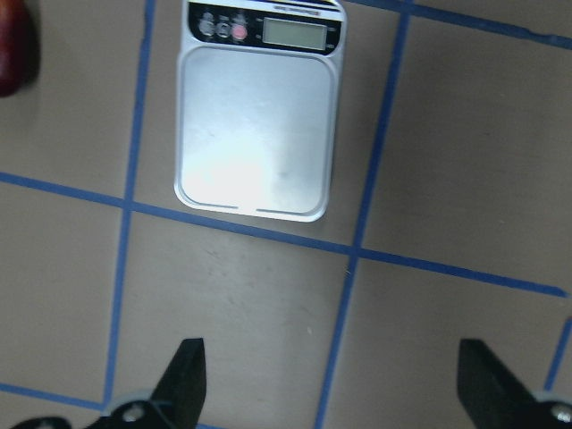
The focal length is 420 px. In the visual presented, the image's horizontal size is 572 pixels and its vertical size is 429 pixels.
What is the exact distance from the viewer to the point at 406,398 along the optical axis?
0.485 m

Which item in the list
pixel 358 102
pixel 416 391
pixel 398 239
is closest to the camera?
pixel 358 102

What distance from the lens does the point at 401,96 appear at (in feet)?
1.345

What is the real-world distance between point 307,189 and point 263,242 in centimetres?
7.8

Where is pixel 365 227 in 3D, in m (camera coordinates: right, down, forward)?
(0.076, 0.015, 0.441)

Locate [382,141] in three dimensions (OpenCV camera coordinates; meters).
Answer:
(0.090, -0.072, 0.420)

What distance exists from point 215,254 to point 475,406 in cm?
35.0

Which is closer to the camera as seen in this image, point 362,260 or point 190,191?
point 190,191

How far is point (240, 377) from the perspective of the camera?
1.577ft

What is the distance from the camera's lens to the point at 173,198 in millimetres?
432

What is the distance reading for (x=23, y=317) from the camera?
0.463m

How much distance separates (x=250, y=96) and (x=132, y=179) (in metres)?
0.150

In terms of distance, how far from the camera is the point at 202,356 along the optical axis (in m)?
0.137

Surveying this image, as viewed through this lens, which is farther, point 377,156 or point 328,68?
point 377,156

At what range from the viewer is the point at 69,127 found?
1.356ft

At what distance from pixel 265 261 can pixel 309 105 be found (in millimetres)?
169

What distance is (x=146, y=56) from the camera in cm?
39.9

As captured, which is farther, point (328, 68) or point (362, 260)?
point (362, 260)

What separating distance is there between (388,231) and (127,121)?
0.945 ft

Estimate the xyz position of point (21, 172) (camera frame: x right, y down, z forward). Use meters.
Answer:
(-0.277, -0.041, 0.424)

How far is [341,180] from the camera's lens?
0.430m

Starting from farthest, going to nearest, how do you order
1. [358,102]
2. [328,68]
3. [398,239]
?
[398,239], [358,102], [328,68]

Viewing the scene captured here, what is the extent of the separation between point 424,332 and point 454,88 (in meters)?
0.263
